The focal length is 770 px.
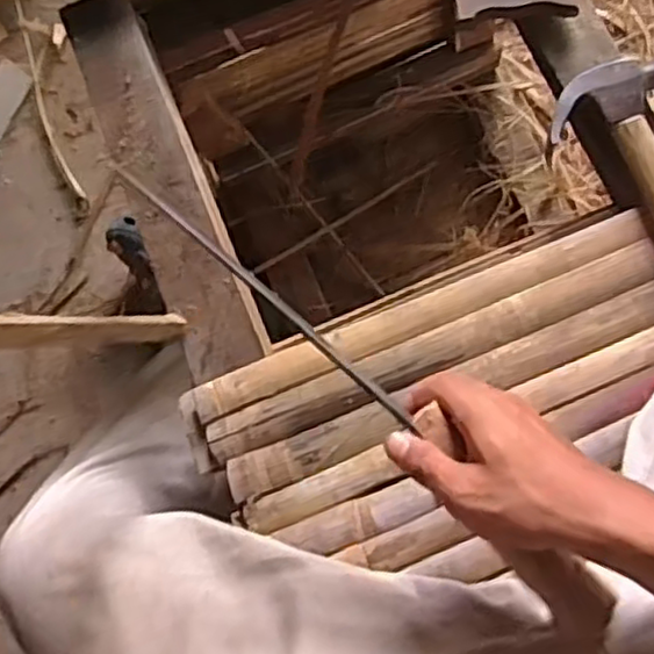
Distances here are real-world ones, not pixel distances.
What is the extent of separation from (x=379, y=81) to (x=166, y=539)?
1.968 feet

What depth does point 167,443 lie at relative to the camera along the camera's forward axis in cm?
71.7

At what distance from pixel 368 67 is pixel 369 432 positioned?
1.725 ft

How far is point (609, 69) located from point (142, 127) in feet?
1.236

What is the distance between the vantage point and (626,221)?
1.817ft

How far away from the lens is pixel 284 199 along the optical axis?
0.993m

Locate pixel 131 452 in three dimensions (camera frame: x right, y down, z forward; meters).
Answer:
(-0.156, 0.095, 0.697)

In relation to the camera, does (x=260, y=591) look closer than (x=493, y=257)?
Yes

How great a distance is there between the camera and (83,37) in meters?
0.646

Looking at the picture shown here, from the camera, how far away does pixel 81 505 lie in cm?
60.7

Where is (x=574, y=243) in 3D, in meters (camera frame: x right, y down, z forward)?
(0.188, -0.064, 0.563)

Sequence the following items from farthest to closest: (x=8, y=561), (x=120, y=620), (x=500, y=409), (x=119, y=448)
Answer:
(x=119, y=448) → (x=8, y=561) → (x=120, y=620) → (x=500, y=409)

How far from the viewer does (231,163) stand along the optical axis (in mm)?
978

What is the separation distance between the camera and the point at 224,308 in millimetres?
610

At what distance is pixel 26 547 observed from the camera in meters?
0.590

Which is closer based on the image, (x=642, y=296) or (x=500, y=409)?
(x=500, y=409)

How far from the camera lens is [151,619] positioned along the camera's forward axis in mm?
541

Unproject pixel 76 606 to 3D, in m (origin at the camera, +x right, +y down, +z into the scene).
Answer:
(-0.151, 0.166, 0.551)

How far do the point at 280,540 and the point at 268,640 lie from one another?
65mm

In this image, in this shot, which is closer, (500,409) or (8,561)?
(500,409)

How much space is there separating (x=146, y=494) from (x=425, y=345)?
0.251m

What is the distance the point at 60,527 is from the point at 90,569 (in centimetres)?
4.6

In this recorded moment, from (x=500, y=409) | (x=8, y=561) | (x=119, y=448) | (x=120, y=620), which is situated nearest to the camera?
(x=500, y=409)
